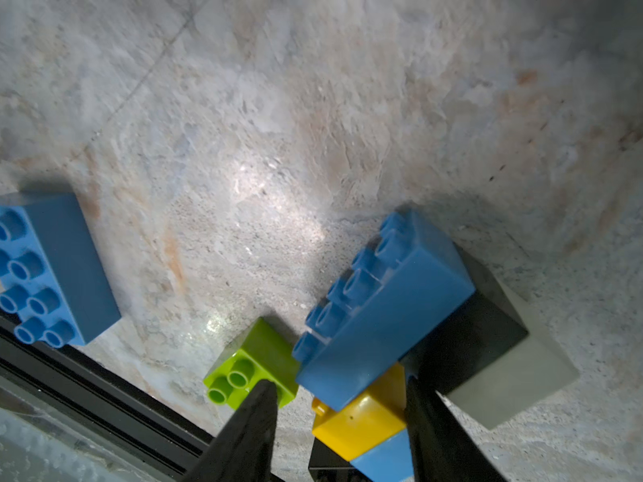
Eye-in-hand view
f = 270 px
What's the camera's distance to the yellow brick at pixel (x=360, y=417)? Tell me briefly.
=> Maybe 10.4 cm.
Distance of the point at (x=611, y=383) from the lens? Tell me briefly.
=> Roughly 10.8 cm from the viewpoint.
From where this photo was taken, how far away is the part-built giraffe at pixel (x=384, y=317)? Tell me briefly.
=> Roughly 8.5 cm from the viewpoint.
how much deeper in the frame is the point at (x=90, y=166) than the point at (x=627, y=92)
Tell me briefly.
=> by 4.0 cm
